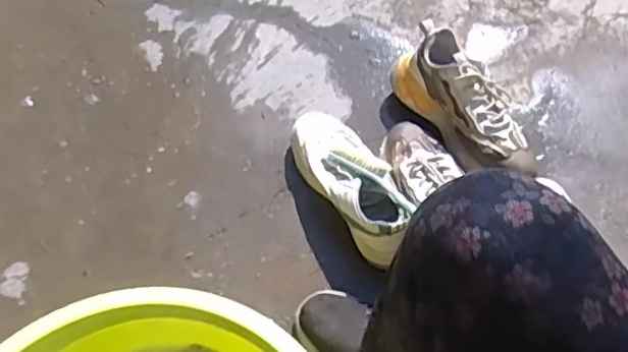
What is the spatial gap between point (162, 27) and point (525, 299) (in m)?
0.901

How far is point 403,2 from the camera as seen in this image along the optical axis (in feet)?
3.596

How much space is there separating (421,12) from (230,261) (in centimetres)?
58.3

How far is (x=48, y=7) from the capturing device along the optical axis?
3.649 ft

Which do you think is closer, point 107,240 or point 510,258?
point 510,258

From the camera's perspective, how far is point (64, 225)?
0.861 metres

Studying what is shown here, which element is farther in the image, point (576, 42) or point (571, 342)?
point (576, 42)

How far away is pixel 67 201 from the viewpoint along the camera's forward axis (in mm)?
881

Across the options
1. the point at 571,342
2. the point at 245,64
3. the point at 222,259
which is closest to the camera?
the point at 571,342

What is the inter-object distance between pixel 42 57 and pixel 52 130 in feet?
0.535

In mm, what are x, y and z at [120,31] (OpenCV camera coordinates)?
(-345, -260, 1069)

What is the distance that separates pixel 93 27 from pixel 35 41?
0.102m

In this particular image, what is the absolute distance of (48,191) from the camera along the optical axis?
89.1cm

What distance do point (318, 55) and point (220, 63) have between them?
170mm

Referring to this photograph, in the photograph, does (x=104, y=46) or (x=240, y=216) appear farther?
(x=104, y=46)

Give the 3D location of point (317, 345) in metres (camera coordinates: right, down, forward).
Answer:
(0.004, 0.209, 0.737)

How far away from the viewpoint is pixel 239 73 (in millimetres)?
1023

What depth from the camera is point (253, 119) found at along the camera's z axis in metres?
0.966

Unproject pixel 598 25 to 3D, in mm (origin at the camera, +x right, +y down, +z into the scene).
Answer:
(519, -274, 1089)

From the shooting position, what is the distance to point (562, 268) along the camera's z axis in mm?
351

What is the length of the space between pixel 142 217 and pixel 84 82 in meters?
0.291

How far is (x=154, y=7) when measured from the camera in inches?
43.58

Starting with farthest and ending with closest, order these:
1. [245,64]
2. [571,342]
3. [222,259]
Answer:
[245,64]
[222,259]
[571,342]
